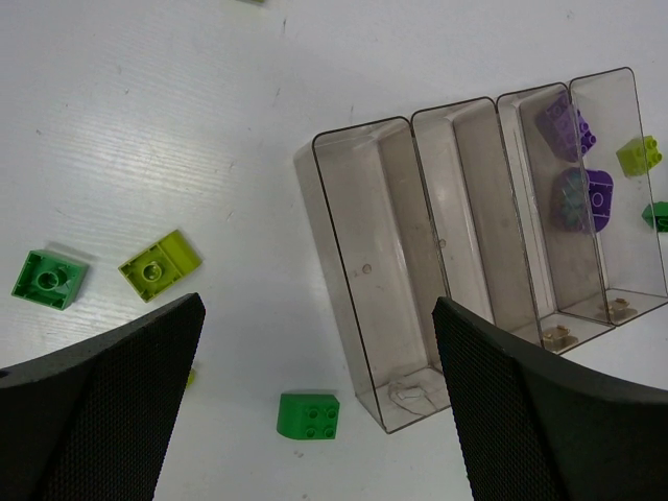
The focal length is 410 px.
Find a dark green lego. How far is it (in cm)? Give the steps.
Pixel: (310, 415)
Opposite edges: (278, 415), (337, 417)
Size in pixels = √((337 - 278)² + (417 - 415)²) = 59 px
True size ≈ 5.0 cm
Depth = focal length × true size / size in pixels = 410 × 5.0 / 59 = 34.7 cm
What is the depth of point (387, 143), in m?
0.340
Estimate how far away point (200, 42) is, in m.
0.308
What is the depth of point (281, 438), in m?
0.347
